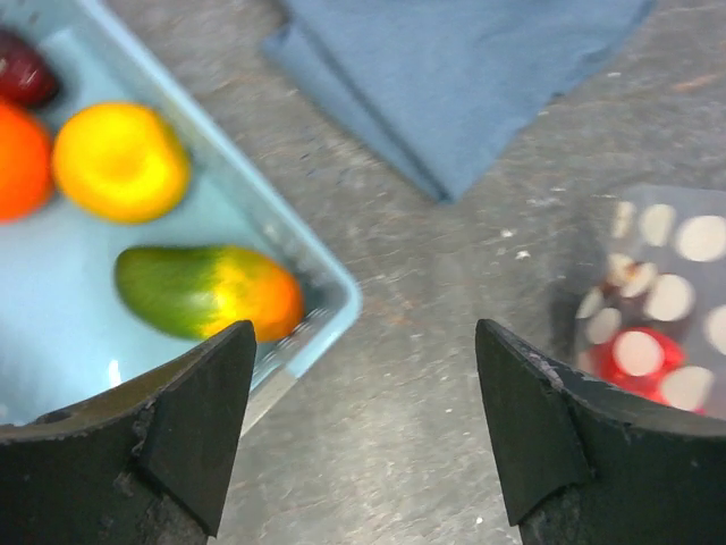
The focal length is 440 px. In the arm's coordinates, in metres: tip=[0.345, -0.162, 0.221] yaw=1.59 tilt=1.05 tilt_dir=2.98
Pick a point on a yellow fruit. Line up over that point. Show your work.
Yellow fruit: pixel (121, 165)
Going straight down, the gripper lands at: (301, 333)
Offset right in the picture ~ -0.109 m
Offset up in the picture ~ 0.100 m
Picture right, in the arm's axes = (cos(yaw), sin(yaw)) = (cos(1.59), sin(1.59)) = (-0.019, 1.000)
Picture up, in the arm's axes = (-sin(yaw), cos(yaw)) = (-1.000, -0.019)
Move = offset right * picture right + offset up * picture up = -0.109 * (-0.019, 1.000) + 0.100 * (-1.000, -0.019) = (-0.098, -0.111) m
Goal = tip + move = (0.345, -0.162) + (-0.098, -0.111) = (0.247, -0.273) m
Distance to move = sqrt((-0.098)**2 + (-0.111)**2) = 0.148 m
Lined up before the move (within 0.02 m)? 0.148 >= 0.02, so no
